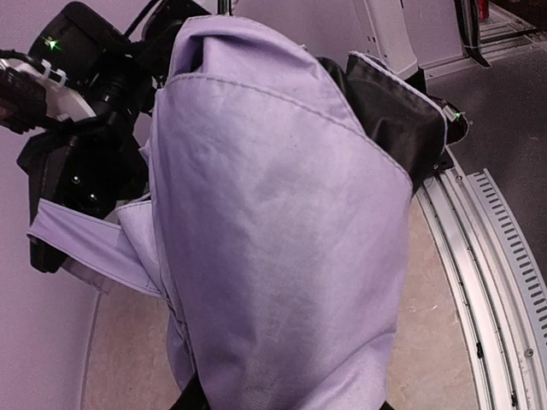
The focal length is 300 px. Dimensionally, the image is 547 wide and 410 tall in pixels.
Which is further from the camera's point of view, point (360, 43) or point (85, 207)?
point (360, 43)

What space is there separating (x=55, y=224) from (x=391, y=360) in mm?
366

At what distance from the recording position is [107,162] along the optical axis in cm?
18.5

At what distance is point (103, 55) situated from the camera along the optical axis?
216mm

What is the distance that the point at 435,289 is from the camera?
340 mm

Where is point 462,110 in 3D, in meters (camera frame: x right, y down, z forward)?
(0.356, -0.179, 0.475)

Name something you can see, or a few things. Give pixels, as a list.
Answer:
- fabric (273, 240)

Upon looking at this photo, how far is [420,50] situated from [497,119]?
9.66 inches

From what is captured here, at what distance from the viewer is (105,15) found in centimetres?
47.4

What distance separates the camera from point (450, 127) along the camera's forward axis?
46.8 cm

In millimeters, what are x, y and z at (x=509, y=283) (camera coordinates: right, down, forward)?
(297, 98, 292)

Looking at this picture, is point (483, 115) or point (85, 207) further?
point (483, 115)

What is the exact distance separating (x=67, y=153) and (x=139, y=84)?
0.115 m

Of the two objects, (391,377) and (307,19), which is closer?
(391,377)

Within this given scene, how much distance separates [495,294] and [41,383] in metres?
0.815

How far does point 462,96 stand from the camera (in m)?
0.492

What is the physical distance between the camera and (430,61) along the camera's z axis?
1.905 ft

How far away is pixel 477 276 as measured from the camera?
0.322m
